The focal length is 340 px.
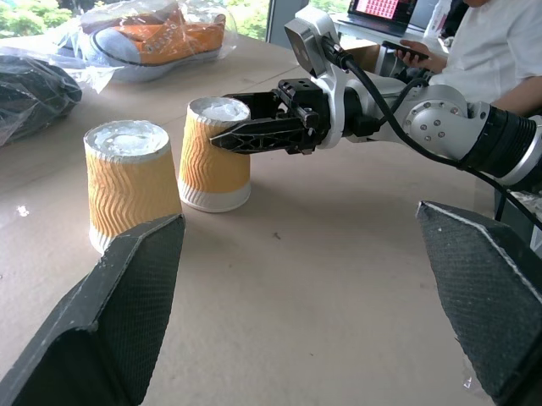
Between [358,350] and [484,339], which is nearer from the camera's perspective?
[484,339]

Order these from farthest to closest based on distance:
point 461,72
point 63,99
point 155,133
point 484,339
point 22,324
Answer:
point 461,72, point 63,99, point 155,133, point 22,324, point 484,339

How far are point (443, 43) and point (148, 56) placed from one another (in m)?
1.39

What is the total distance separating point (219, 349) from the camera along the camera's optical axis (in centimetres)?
20.2

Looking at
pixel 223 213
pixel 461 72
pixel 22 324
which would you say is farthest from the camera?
pixel 461 72

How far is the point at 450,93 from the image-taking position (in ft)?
0.94

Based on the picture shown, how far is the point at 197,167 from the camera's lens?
0.912 feet

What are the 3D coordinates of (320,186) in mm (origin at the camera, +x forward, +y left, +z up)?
(356, -52, 19)

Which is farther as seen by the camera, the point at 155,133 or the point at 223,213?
the point at 223,213

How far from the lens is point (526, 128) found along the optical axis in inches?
11.02

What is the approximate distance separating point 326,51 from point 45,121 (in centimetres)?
29.7

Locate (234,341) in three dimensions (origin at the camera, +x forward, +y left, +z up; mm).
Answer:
(208, 24, -86)

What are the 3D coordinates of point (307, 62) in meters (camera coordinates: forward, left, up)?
(0.271, -0.029, 0.116)

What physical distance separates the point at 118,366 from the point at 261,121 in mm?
221

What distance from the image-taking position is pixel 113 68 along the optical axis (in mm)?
424

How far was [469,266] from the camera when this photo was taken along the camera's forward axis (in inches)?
2.87

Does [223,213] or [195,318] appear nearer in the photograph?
[195,318]

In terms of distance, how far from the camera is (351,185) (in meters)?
0.37

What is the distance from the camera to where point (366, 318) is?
0.24m

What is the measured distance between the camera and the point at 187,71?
55.5 centimetres

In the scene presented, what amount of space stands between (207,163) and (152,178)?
0.179 ft

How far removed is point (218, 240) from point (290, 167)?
0.14 meters

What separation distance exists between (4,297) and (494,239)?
0.26 meters
